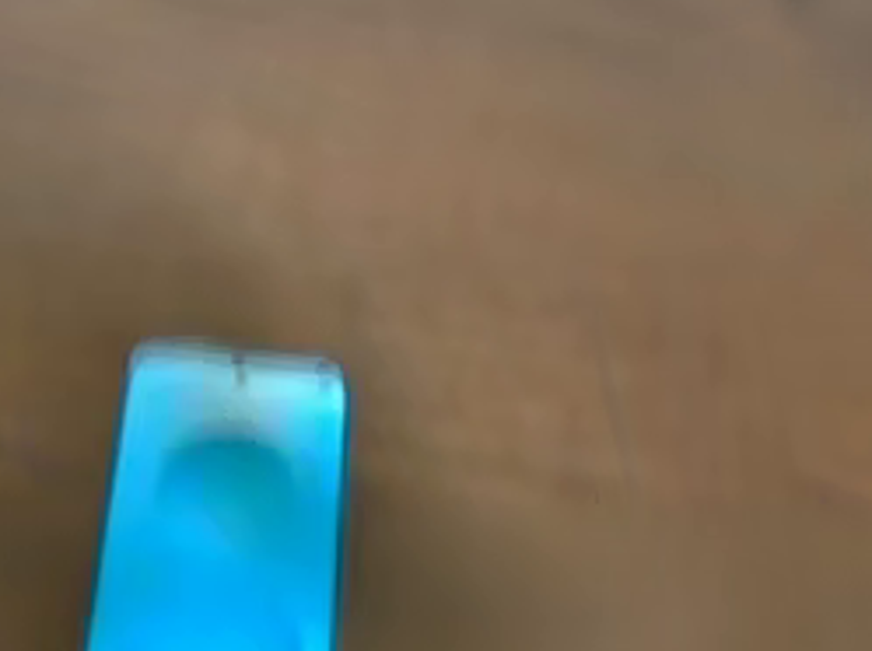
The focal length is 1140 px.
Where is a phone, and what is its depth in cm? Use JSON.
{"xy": [211, 642], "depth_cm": 30.9}
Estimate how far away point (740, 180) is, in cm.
43.4
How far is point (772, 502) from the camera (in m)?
0.373
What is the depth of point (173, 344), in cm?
35.9
